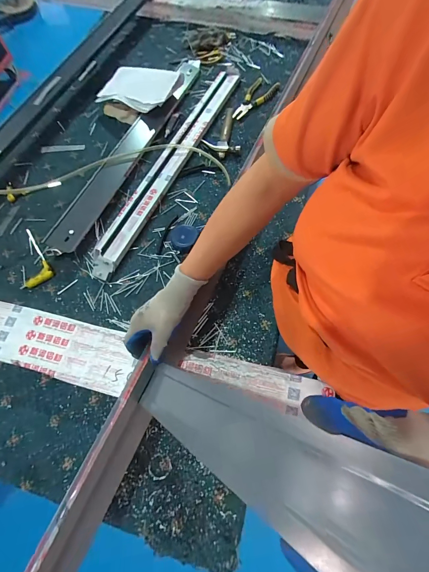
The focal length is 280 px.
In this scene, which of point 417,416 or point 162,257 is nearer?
point 417,416

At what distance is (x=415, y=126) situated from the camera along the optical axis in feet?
0.564

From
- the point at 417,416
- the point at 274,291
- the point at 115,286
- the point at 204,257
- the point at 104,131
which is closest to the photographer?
the point at 417,416

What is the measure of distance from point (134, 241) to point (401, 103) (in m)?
0.577

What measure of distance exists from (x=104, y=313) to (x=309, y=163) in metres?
0.491

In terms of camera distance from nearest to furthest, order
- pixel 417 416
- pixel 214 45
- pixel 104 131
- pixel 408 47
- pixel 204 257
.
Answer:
pixel 408 47 → pixel 417 416 → pixel 204 257 → pixel 104 131 → pixel 214 45

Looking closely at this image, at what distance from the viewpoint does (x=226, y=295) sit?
60.2 cm

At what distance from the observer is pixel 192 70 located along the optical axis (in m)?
0.914

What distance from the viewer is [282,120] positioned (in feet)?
0.987

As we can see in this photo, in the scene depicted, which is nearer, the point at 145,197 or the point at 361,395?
the point at 361,395

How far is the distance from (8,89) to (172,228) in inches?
80.30

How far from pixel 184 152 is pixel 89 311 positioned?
1.543 feet

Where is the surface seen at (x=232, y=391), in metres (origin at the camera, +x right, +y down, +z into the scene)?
(0.030, 0.181, 0.478)

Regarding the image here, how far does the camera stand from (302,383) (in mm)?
479

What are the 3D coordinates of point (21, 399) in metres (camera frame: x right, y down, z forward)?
(-0.372, 0.218, 0.536)

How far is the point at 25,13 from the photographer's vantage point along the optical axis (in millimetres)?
1840

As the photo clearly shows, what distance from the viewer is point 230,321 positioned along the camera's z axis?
1.911 ft

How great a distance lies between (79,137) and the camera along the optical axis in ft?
2.621

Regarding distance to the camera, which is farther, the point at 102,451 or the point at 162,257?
the point at 162,257

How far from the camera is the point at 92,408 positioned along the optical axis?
523 mm

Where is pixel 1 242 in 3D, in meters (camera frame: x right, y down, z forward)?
(-0.514, -0.106, 0.670)

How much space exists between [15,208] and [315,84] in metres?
0.755

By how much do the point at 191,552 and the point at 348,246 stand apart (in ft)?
1.701
